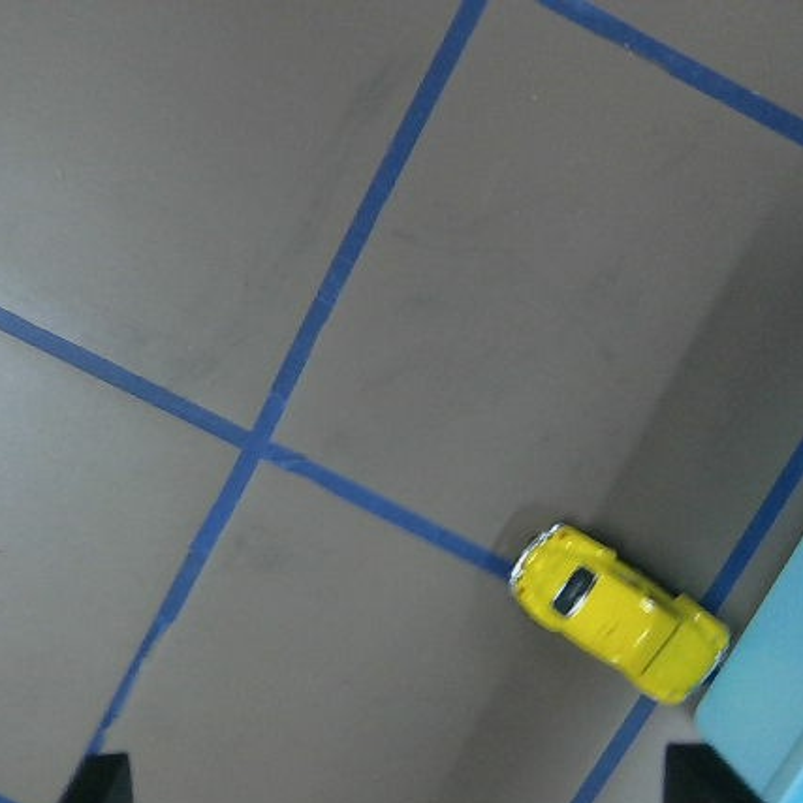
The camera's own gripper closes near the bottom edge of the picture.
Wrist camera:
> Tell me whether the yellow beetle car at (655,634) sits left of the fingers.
nope
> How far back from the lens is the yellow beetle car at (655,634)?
40.6 cm
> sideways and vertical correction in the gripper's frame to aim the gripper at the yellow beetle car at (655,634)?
right: 14.0 cm / down: 5.0 cm
